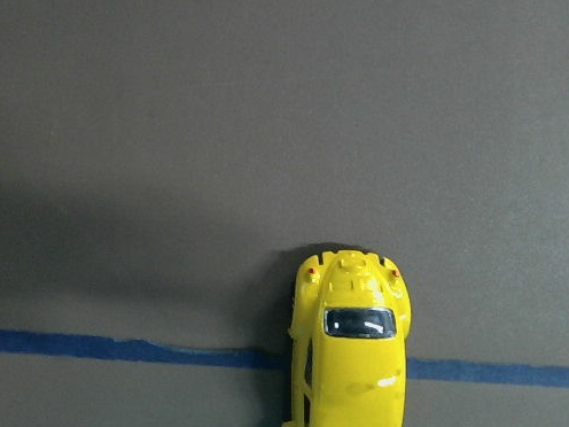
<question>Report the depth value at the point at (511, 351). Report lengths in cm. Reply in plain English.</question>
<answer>It's about 23.7cm away.</answer>
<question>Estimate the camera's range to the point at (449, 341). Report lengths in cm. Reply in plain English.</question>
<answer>The point at (449, 341) sits about 23.4cm away.</answer>
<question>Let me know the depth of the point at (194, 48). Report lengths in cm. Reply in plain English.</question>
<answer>20.5cm from the camera.</answer>
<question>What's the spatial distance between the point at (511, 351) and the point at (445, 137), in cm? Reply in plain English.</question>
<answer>I get 10.0cm.</answer>
